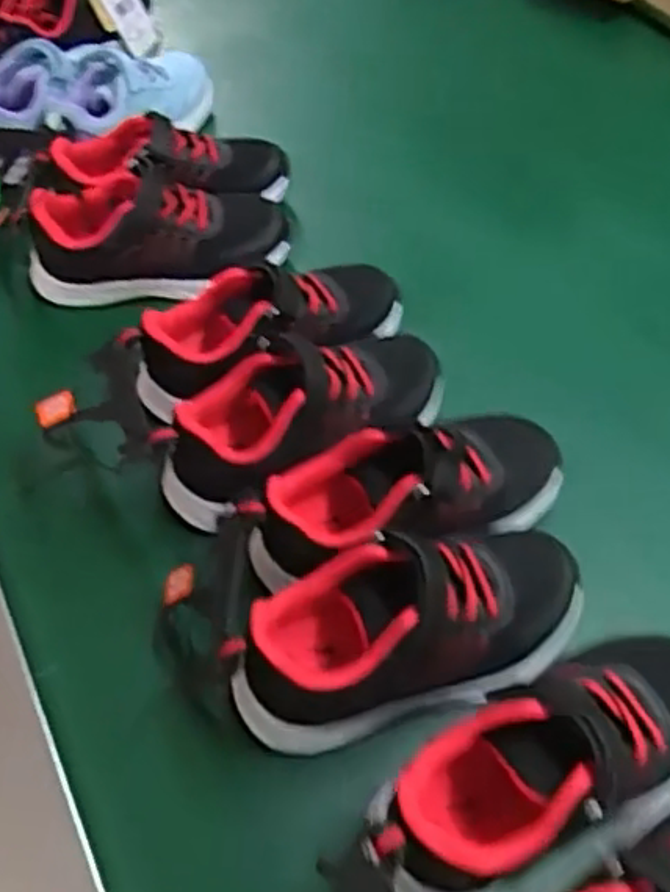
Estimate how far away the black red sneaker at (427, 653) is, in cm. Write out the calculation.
Edge pixels: (229, 691), (577, 562)
True span parallel to the image plane ≈ 18.8 cm
Span in pixels = √((577 − 229)² + (691 − 562)²) = 371 px
Focal length ≈ 910 px
Distance = focal length × true span / span in pixels = 910 × 18.8 / 371 = 46.1 cm
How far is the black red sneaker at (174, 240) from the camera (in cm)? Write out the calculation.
Edge pixels: (29, 248), (291, 224)
True span parallel to the image plane ≈ 19.6 cm
Span in pixels = √((291 − 29)² + (248 − 224)²) = 263 px
Distance = focal length × true span / span in pixels = 910 × 19.6 / 263 = 67.8 cm
